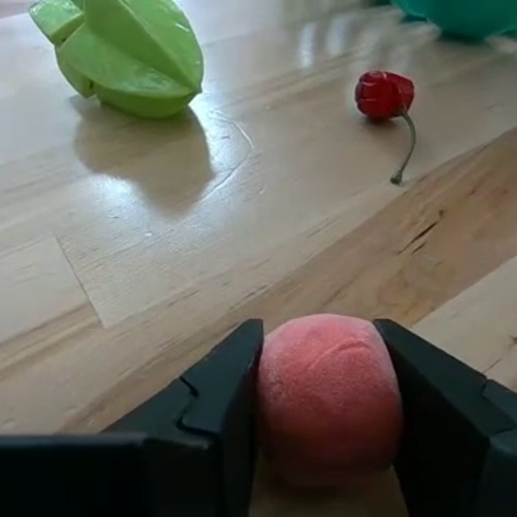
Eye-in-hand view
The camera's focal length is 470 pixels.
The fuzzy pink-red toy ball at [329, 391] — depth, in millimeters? 80 millimeters
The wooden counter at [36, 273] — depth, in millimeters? 133 millimeters
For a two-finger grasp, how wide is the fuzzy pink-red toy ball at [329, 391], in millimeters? 26 millimeters
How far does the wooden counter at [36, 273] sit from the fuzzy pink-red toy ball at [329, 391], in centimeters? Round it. 10 centimeters
